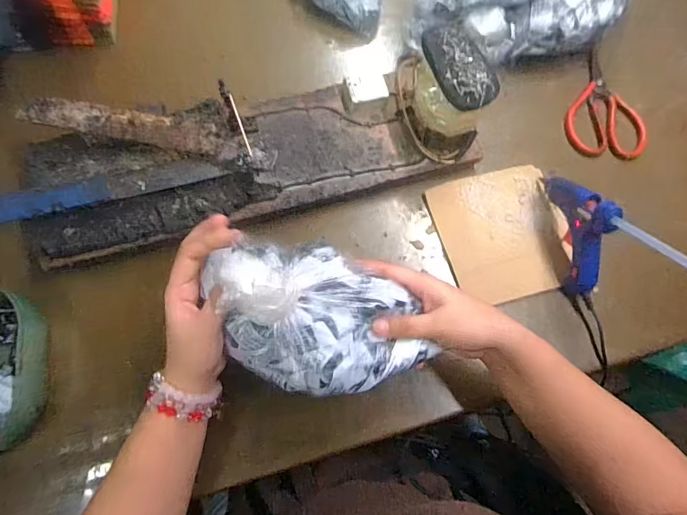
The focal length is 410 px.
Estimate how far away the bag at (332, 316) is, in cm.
32.2
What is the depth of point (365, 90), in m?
0.488
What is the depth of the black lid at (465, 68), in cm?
41.9
